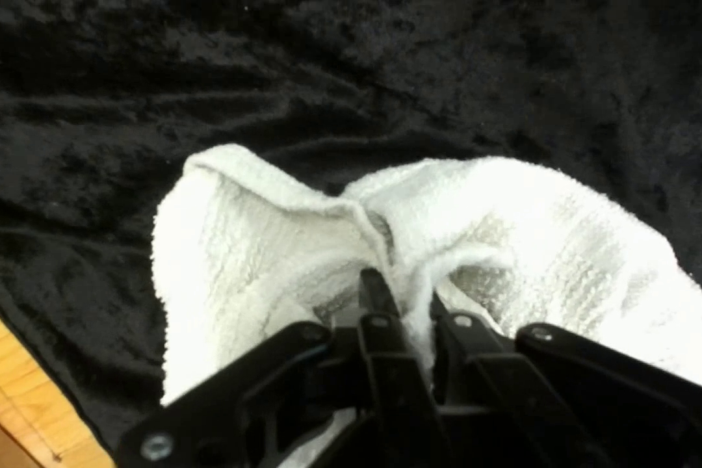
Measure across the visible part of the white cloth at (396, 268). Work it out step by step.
True size ≈ 17.3 cm
Endpoints: (153, 275), (677, 262)
Size in pixels = √((677 − 153)² + (275 − 262)²) = 524 px
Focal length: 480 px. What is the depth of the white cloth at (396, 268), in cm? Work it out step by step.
Distance = focal length × true size / size in pixels = 480 × 17.3 / 524 = 15.8 cm
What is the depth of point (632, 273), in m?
0.147
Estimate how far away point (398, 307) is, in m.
0.142
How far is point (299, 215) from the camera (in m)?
0.165
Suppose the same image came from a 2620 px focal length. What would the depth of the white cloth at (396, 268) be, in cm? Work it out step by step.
Distance = focal length × true size / size in pixels = 2620 × 17.3 / 524 = 86.5 cm
